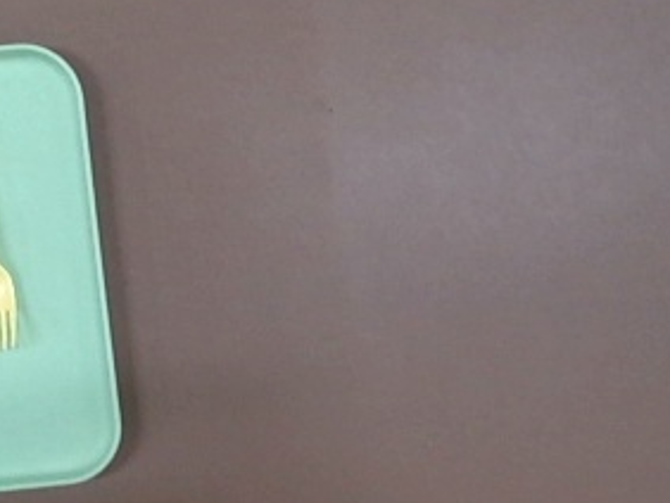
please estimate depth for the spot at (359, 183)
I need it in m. 0.574
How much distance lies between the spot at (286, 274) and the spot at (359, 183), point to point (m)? 0.072
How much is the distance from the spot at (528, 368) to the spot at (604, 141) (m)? 0.151
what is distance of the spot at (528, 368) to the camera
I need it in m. 0.577
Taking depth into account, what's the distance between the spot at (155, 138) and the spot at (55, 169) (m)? 0.063
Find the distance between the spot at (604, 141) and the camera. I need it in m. 0.579
